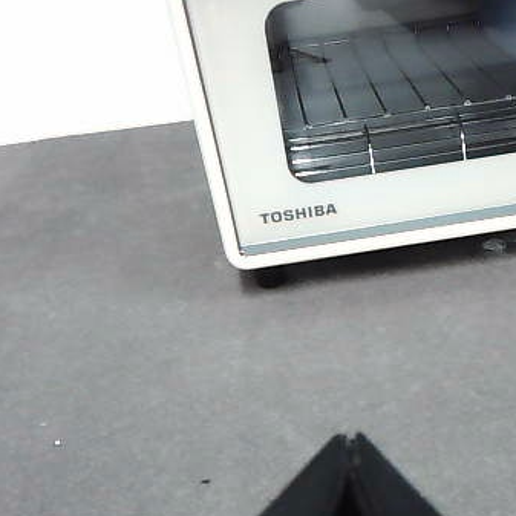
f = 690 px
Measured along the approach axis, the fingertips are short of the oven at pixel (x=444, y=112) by 0.27 metres.
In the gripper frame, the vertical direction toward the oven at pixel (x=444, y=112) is up.
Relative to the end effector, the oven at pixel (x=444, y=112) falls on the right.
